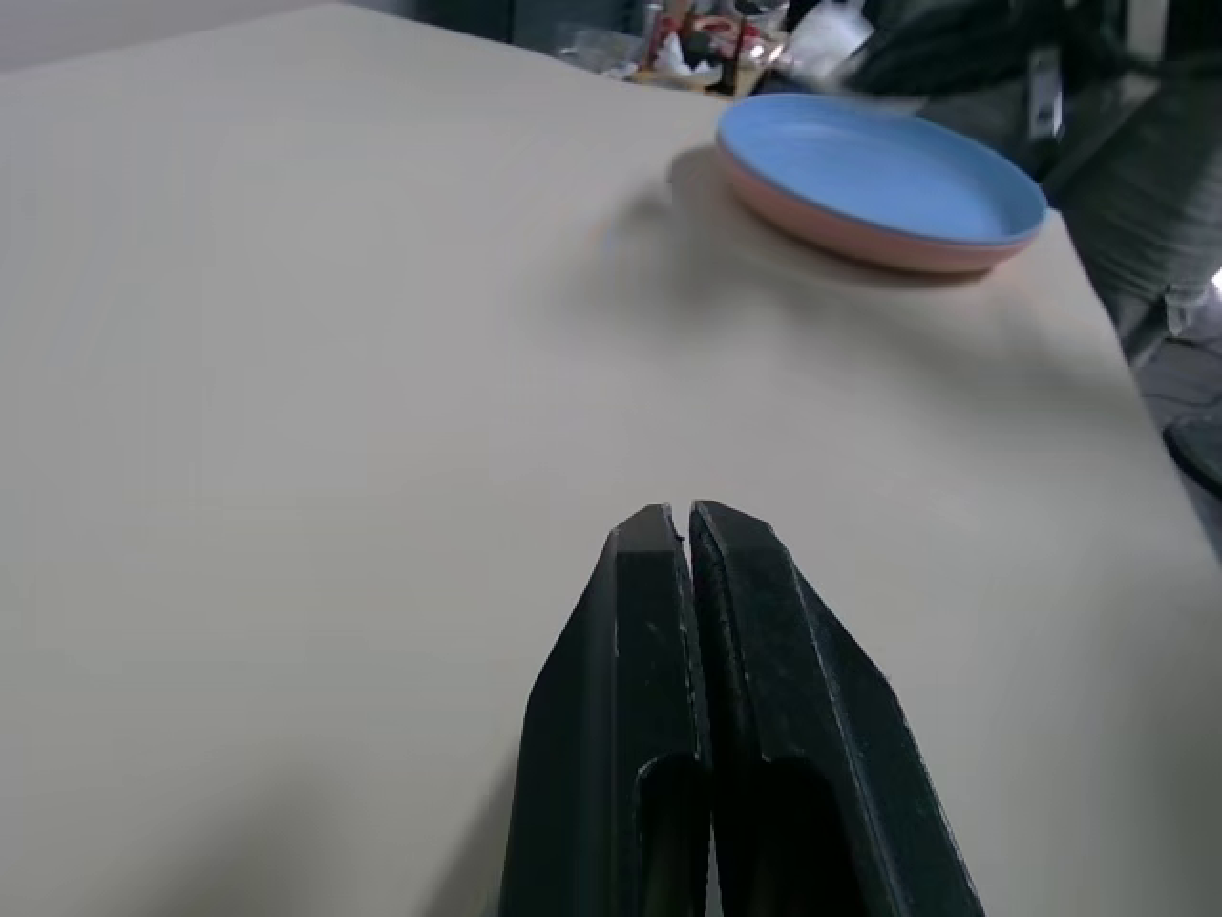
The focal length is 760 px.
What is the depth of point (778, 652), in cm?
6.6
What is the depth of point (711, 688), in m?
0.07
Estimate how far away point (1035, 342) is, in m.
0.35
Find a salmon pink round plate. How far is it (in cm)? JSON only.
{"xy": [860, 239], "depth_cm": 35.9}
